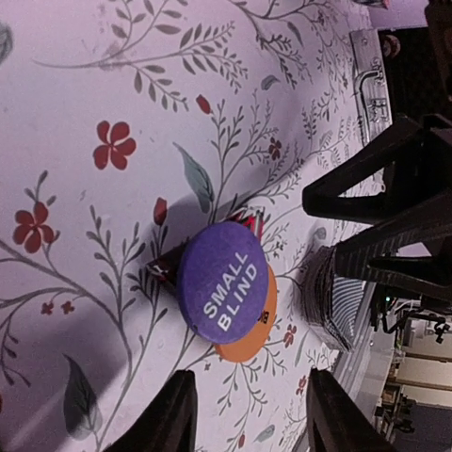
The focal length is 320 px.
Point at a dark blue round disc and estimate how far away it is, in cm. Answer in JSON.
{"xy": [223, 272], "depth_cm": 11.5}
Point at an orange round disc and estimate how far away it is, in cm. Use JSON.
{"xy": [242, 350], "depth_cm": 13.3}
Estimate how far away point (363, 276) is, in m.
0.135
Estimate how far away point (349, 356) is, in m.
0.364
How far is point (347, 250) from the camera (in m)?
0.126
